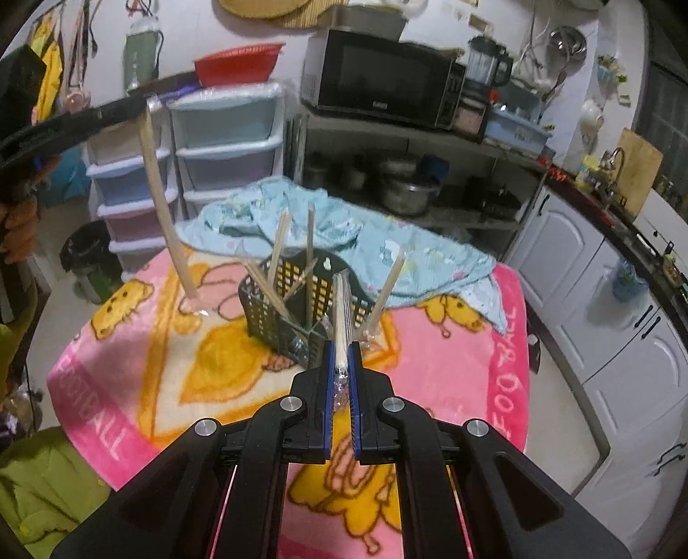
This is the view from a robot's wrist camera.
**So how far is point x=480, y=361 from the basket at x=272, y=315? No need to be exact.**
355 mm

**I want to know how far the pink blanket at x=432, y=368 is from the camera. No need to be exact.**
409 mm

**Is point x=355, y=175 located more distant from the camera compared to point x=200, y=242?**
yes

